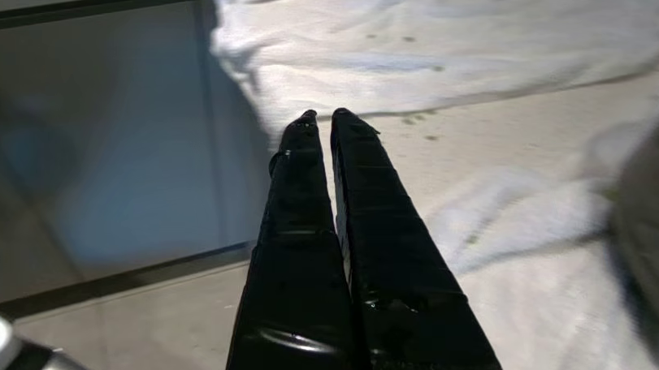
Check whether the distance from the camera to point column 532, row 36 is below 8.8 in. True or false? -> false
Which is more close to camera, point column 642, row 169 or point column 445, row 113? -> point column 642, row 169
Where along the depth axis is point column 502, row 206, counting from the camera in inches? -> 15.1
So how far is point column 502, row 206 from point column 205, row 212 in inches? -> 29.8
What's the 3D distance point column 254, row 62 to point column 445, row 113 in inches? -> 7.1
